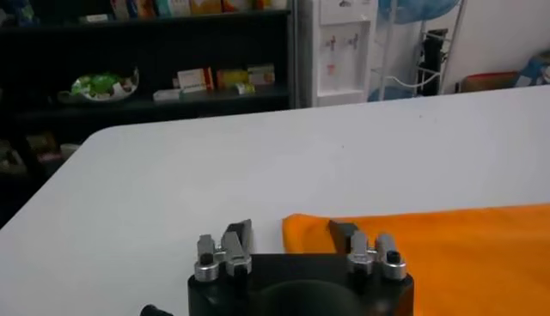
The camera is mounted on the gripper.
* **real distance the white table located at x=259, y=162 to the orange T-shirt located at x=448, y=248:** 19.2 cm.
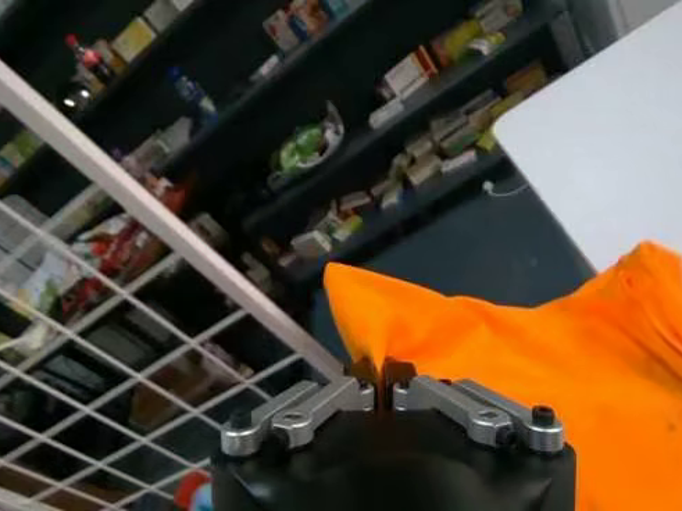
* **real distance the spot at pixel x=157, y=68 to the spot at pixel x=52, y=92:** 41.2 cm.
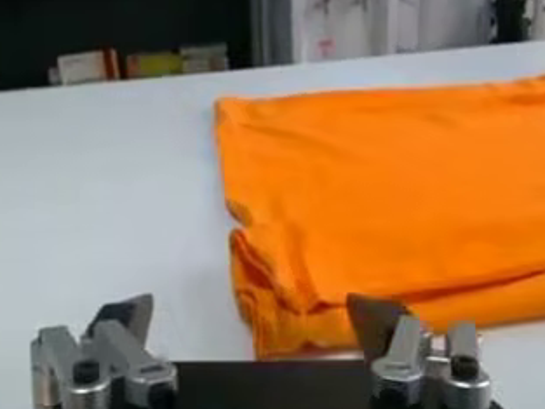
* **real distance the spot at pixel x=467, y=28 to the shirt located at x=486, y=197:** 176.7 cm.
